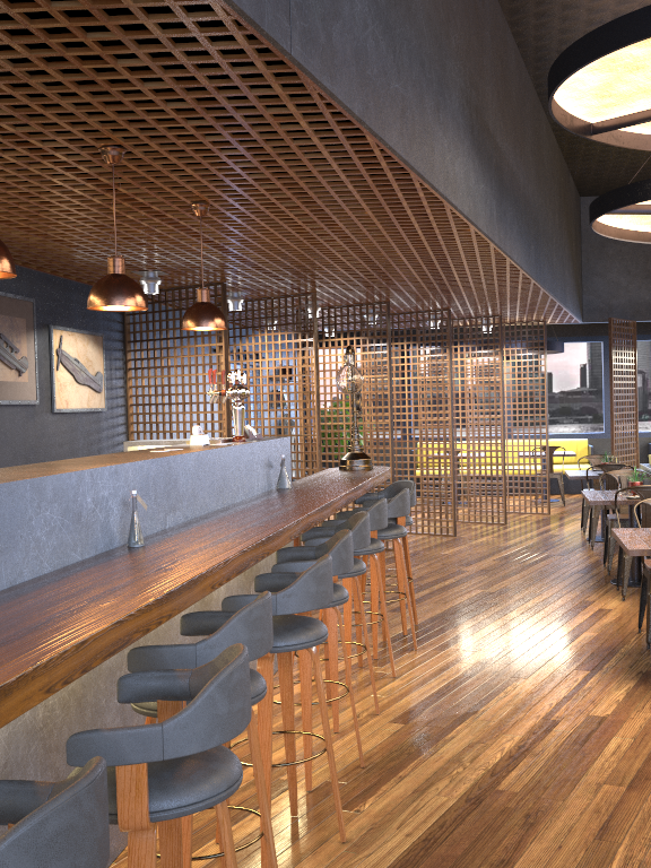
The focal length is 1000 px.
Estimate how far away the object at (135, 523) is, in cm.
368.3
